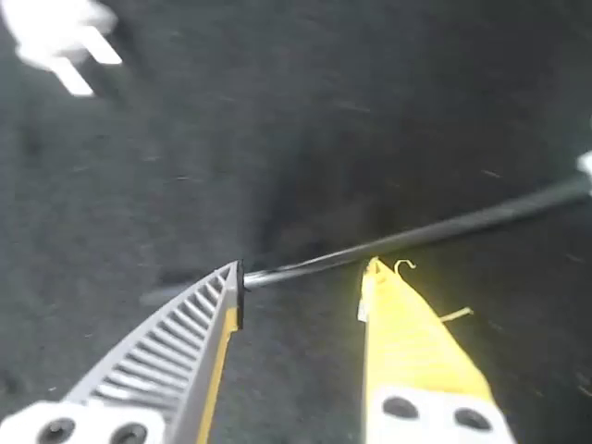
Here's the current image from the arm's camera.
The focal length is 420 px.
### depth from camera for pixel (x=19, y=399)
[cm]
The camera is 16.4cm from pixel (x=19, y=399).

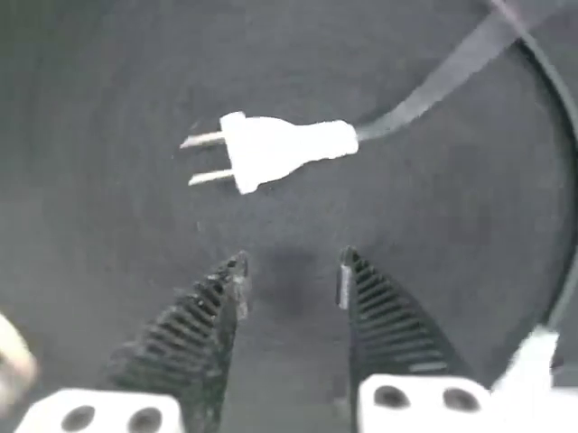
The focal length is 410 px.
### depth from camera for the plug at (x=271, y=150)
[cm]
The camera is 13.8cm from the plug at (x=271, y=150).

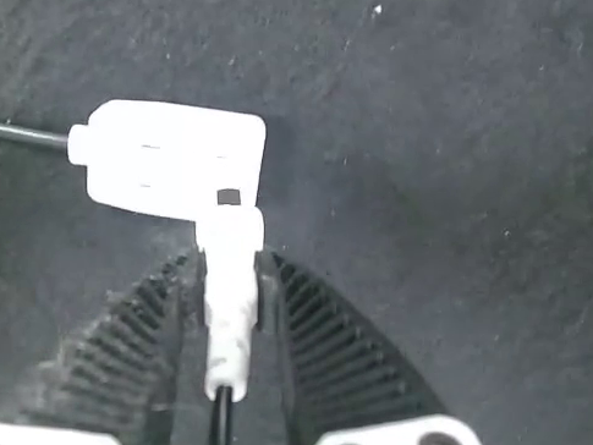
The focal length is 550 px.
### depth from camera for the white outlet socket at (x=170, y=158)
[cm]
The camera is 15.2cm from the white outlet socket at (x=170, y=158).

